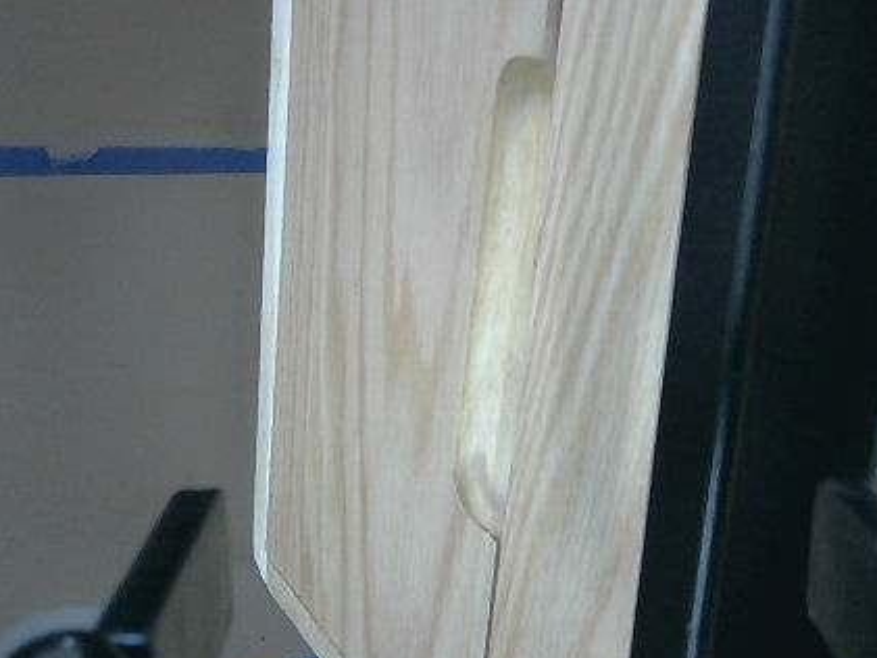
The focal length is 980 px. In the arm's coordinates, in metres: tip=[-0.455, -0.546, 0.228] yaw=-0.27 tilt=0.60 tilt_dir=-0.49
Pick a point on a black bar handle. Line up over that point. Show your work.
Black bar handle: pixel (765, 305)
Spot straight below the gripper: (130, 214)
Error right in the picture ≈ 0.025 m
Error up in the picture ≈ 0.038 m (as if seen from straight overhead; perspective puts the point's pixel below the landing spot)
Picture right, in the arm's axes = (cos(yaw), sin(yaw)) = (cos(-0.27), sin(-0.27)) = (0.964, -0.267)
Picture up, in the arm's axes = (-sin(yaw), cos(yaw)) = (0.267, 0.964)
Move = error right × picture right + error up × picture up = 0.025 × (0.964, -0.267) + 0.038 × (0.267, 0.964) = (0.034, 0.030) m
Target = tip + move = (-0.455, -0.546) + (0.034, 0.030) = (-0.421, -0.516) m
Length of the move = √(0.034² + 0.030²) = 0.045 m
Lined up to begin with (within 0.02 m)? 0.045 ≥ 0.02, so no
